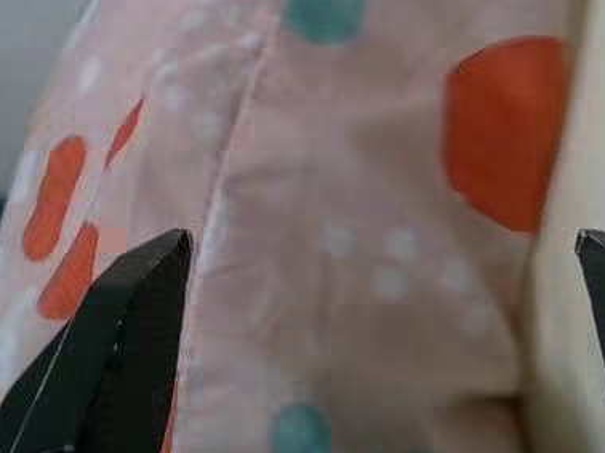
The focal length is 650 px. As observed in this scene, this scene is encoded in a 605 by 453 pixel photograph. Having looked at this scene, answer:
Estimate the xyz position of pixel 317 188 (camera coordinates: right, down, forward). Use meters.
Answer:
(0.004, -0.009, 0.154)

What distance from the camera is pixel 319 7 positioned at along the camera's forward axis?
0.553ft

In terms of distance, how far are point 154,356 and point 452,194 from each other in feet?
0.309

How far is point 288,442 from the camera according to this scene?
0.133 metres

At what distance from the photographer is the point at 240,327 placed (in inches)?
5.52

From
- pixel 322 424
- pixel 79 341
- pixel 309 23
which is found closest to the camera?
pixel 79 341

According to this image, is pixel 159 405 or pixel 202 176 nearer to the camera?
pixel 159 405

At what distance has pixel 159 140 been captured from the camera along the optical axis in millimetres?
174

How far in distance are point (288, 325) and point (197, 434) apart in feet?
0.094

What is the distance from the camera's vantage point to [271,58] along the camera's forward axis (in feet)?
0.541

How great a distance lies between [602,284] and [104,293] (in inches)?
3.00

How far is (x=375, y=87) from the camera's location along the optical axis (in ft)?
0.544

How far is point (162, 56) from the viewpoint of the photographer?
7.53 inches

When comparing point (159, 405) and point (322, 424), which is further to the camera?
point (322, 424)

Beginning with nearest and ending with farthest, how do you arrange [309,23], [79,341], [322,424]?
[79,341] < [322,424] < [309,23]

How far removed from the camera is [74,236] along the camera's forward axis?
0.215m

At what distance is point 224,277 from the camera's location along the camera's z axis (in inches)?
5.66

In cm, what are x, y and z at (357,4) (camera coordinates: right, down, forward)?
(1.5, -6.0, 17.0)

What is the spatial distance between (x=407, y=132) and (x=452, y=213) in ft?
0.078

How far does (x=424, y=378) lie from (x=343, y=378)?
0.066 ft

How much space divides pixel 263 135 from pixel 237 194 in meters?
0.017

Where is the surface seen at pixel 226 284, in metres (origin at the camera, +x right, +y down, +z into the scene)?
(-0.016, 0.012, 0.143)

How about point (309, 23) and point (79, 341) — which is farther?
point (309, 23)
